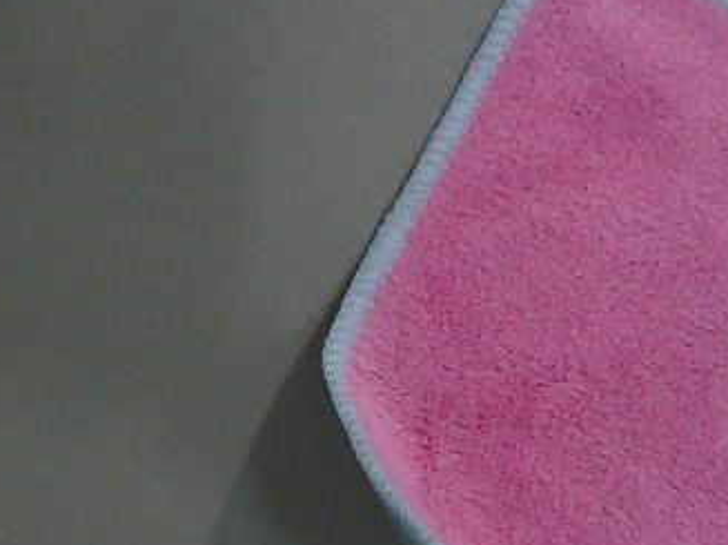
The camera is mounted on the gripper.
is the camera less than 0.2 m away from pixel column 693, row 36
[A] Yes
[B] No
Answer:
B
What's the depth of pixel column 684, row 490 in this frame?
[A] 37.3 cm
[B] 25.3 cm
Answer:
B
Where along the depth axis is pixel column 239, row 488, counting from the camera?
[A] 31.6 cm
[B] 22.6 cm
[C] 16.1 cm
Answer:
B
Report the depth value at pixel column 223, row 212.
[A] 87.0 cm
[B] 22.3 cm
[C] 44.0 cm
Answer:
B
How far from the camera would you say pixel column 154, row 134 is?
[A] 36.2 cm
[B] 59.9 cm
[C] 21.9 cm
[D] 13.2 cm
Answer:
C
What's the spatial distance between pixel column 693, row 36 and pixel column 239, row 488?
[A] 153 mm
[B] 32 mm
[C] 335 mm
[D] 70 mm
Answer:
A
